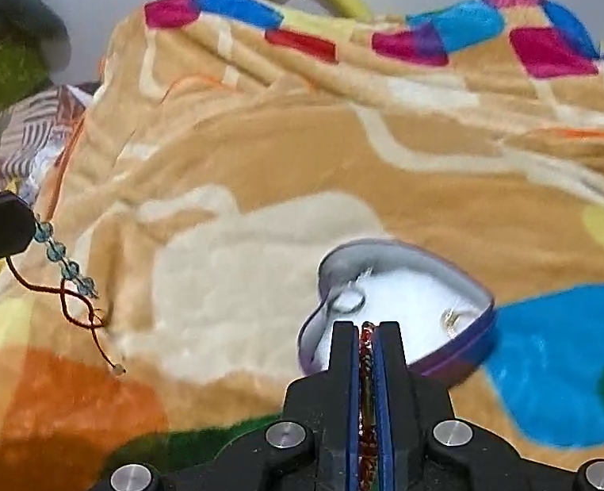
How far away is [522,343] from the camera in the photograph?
0.787 feet

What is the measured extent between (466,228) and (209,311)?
0.176m

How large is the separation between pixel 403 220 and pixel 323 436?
0.865 feet

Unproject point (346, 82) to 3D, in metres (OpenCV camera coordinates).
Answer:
(0.054, -0.205, 0.593)

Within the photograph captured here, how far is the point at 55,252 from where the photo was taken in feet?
0.539

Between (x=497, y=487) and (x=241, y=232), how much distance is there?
30.3cm

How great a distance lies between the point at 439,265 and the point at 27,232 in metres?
0.203

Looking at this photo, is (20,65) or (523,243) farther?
(20,65)

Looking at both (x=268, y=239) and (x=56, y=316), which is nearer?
(x=56, y=316)

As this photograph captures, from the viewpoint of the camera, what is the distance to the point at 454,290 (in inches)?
9.94

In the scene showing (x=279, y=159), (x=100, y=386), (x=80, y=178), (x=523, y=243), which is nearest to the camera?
(x=100, y=386)

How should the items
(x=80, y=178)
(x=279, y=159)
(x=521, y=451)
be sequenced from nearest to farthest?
(x=521, y=451) < (x=279, y=159) < (x=80, y=178)

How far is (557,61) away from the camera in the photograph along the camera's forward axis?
1.857 ft

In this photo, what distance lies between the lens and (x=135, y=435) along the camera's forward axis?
24.0cm

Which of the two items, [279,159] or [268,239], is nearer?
[268,239]

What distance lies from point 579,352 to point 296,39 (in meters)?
0.605

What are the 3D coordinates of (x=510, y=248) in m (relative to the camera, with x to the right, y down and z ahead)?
(0.129, 0.003, 0.285)

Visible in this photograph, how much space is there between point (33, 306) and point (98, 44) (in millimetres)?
1625

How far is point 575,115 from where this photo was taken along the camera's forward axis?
1.631ft

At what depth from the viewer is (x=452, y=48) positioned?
25.83 inches

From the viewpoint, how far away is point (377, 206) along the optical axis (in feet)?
1.122

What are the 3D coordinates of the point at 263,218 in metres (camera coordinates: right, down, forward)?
(-0.028, -0.019, 0.356)

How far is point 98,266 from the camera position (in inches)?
13.68
